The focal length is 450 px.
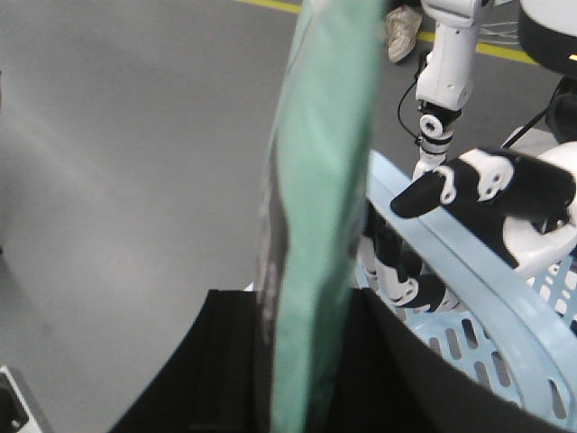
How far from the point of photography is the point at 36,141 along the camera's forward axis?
7.169 feet

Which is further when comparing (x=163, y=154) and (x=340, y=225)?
(x=163, y=154)

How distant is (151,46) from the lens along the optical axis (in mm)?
2508

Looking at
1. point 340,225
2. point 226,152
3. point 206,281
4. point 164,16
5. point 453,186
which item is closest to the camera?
point 340,225

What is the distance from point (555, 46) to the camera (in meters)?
0.527

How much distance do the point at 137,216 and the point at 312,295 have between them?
1.694 meters

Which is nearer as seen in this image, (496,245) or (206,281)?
(496,245)

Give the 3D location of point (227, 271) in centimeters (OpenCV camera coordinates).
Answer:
(-19.1, 21.8, 140.0)

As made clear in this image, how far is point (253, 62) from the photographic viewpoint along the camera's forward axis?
6.991ft

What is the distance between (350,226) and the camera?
70 mm

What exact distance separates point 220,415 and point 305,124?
0.160ft

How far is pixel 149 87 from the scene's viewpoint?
2.228 metres

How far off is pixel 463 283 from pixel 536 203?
5.8 centimetres

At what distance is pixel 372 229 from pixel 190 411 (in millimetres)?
244

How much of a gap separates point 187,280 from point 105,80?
4.870 feet

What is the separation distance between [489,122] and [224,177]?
96.4cm

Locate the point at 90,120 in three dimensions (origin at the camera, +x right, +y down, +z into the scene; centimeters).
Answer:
(-96.2, -40.3, 217.5)

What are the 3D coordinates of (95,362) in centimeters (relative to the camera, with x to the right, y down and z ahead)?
(-56.9, 46.9, 131.9)

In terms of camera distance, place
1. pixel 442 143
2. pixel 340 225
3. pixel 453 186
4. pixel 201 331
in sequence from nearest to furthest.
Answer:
1. pixel 340 225
2. pixel 201 331
3. pixel 453 186
4. pixel 442 143

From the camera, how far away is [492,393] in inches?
2.75

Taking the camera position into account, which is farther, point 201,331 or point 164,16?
point 164,16

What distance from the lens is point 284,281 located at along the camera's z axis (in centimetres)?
7.5

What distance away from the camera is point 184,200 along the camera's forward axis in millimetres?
1655
